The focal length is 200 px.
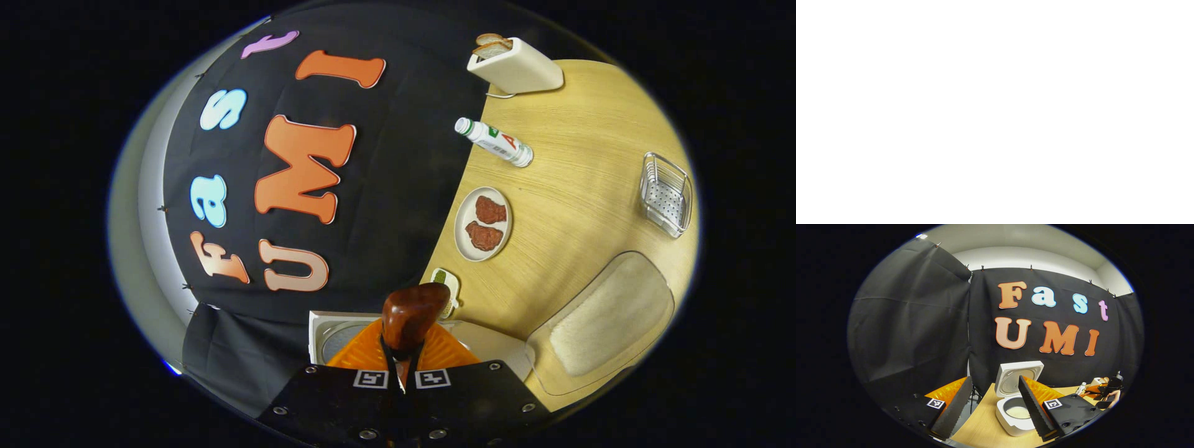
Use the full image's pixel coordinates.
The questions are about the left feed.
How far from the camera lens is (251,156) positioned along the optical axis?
1.665 feet

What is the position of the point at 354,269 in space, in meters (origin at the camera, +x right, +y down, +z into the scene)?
(-0.202, 0.206, 0.838)

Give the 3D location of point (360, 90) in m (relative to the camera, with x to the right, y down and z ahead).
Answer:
(-0.132, -0.503, 0.491)

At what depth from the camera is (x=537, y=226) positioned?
0.347 meters

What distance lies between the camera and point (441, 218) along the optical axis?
792 millimetres

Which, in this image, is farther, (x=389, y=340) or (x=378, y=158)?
(x=378, y=158)

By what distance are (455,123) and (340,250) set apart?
0.702m

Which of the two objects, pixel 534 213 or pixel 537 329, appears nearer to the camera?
pixel 537 329

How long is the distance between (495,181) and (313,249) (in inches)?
27.73

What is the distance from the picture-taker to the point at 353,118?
0.540 meters

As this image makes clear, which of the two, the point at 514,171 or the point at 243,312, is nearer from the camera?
the point at 514,171

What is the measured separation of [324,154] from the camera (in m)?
0.579

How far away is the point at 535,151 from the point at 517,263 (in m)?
0.298

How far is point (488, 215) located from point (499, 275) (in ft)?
0.583

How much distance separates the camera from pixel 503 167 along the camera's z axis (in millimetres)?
468

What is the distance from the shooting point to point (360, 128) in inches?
22.09

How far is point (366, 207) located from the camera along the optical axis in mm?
707
